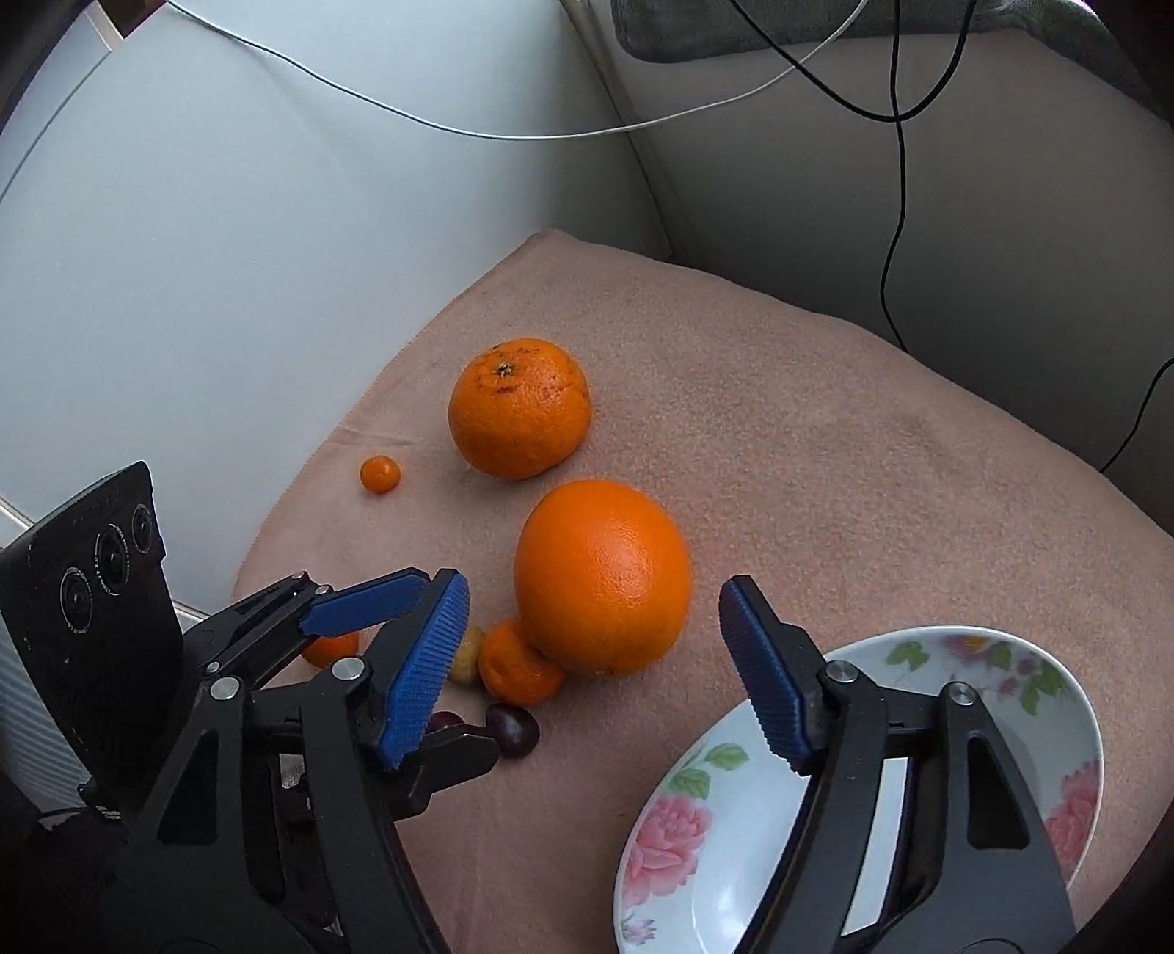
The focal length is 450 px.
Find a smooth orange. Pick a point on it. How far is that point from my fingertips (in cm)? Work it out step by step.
Where the fingertips would meet: at (593, 587), depth ≈ 12.9 cm
Smooth orange: at (604, 578), depth ≈ 13.6 cm
Forward = object depth - fingertip depth = 13.6 - 12.9 = 0.7 cm
Right of the fingertips ≈ 0.3 cm
Down from the fingertips ≈ -0.1 cm
Straight-line distance = √(forward² + right² + down²) = √(0.7² + 0.3² + (-0.1)²) = 0.8 cm
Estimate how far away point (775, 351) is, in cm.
21.0
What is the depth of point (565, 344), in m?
0.275
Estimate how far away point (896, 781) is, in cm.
9.9
